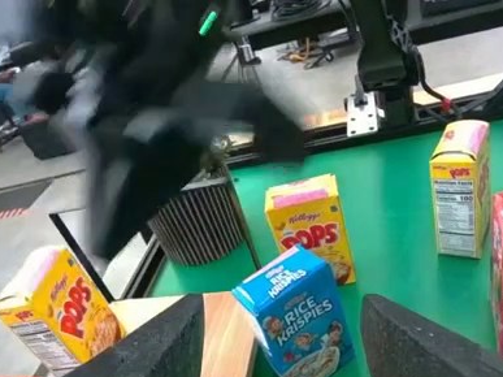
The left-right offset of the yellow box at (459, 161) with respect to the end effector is 18.4 cm right.
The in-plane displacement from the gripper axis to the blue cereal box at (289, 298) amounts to 2.3 cm right and 9.9 cm down.
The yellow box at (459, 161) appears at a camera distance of 38.2 cm.
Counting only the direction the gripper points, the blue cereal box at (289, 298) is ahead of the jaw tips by 19.2 cm.
